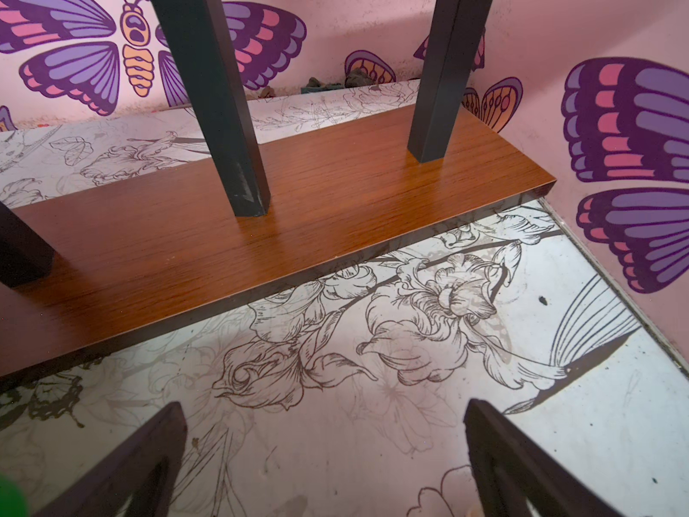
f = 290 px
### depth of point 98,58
about 32.5 cm

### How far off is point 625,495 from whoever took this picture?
about 14.3 cm

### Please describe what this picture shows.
The picture shows a reddish-brown wooden board with dark upright posts above a pale surface printed with floral line drawings, next to a wall with winged decorations, with two dark gripper fingers in the foreground.

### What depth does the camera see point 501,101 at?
about 35.4 cm

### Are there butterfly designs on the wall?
Yes, the wall is decorated with butterfly designs.

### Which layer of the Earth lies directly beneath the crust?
The mantle

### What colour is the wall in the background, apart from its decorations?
The wall is pale pink.

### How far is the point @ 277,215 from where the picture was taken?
about 22.3 cm

